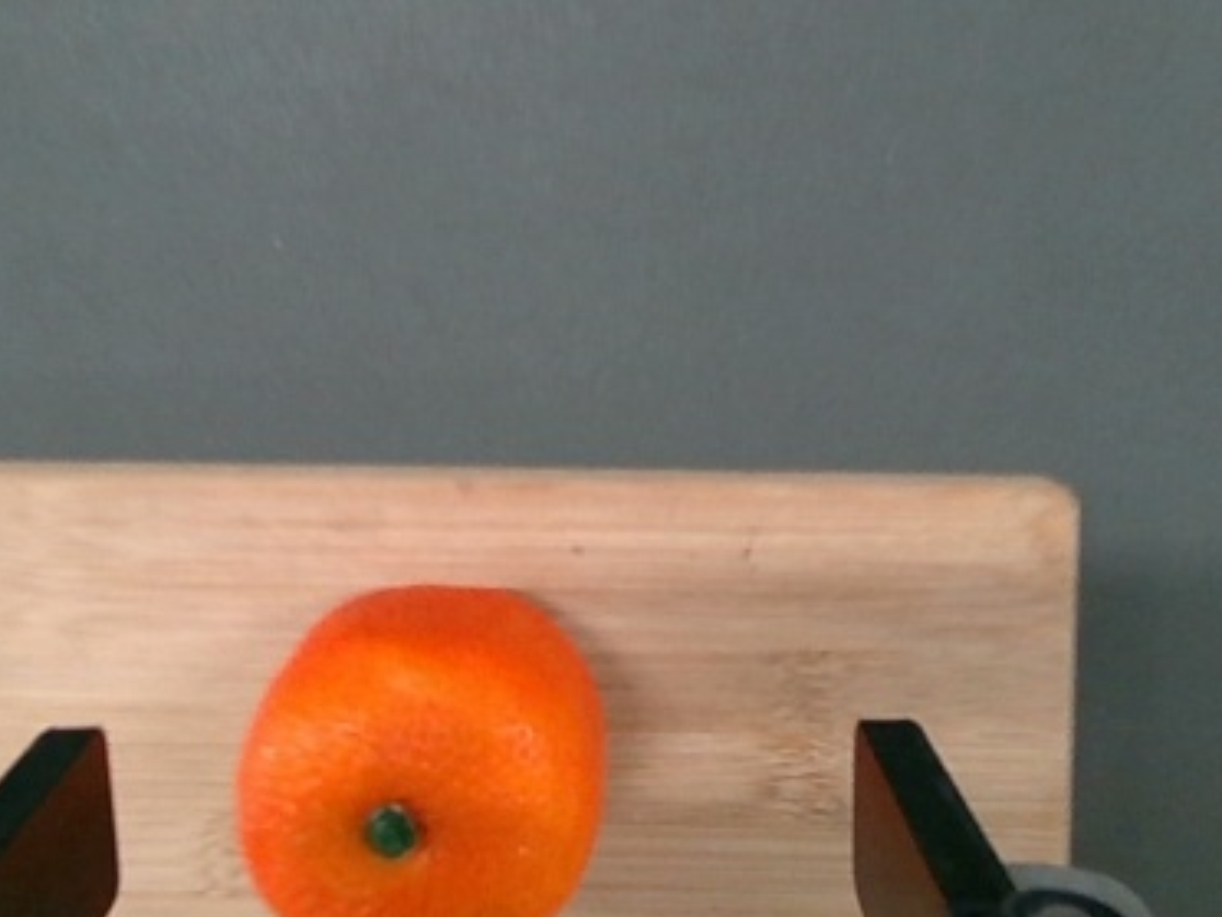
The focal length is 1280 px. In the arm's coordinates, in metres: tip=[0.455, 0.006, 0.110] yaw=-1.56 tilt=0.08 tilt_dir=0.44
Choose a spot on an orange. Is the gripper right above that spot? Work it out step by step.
Orange: pixel (422, 757)
Going straight down, the gripper lands at: (525, 657)
Error right in the image ≈ -0.017 m
Error up in the image ≈ -0.013 m
Image right, in the arm's axes = (cos(yaw), sin(yaw)) = (cos(-1.56), sin(-1.56)) = (0.011, -1.000)
Image up, in the arm's axes = (-sin(yaw), cos(yaw)) = (1.000, 0.011)
Move = error right · image right + error up · image up = -0.017 · (0.011, -1.000) + (-0.013) · (1.000, 0.011) = (-0.013, 0.017) m
Goal = tip + move = (0.455, 0.006) + (-0.013, 0.017) = (0.442, 0.023) m
Distance to move = √((-0.013)² + 0.017²) = 0.021 m
Lined up (within 0.02 m)? 0.021 ≥ 0.02, so no
